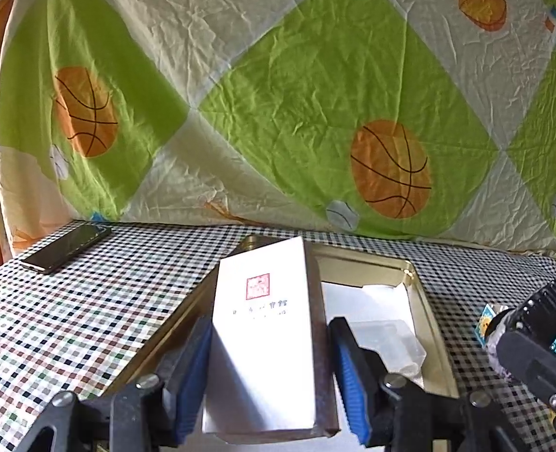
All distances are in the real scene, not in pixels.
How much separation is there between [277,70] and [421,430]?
441 millimetres

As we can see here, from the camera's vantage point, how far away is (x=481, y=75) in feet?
1.279

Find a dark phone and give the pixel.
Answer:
[65, 248]

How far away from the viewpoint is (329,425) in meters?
0.078

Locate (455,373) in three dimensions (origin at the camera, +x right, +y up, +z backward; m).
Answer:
(0.164, -0.131, -0.210)

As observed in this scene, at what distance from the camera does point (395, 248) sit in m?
0.482

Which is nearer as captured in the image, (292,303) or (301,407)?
(301,407)

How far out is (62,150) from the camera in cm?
40.7

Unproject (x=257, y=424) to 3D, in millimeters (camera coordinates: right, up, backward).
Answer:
(-6, -62, -77)

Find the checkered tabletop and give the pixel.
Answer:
(14, 330)

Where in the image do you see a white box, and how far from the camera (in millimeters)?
(263,345), 95 millimeters

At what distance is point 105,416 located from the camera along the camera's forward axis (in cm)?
5.9

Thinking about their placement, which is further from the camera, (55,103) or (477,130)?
(477,130)

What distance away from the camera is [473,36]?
0.365m

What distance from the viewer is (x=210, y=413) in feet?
0.277

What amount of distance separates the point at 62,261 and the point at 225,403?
1.217 ft

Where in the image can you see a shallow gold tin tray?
[430, 306]

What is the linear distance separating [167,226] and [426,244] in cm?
47.4

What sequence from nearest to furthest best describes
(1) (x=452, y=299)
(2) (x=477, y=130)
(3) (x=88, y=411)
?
(3) (x=88, y=411), (1) (x=452, y=299), (2) (x=477, y=130)

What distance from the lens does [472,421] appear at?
5.2 cm

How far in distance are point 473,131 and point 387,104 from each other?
177 mm
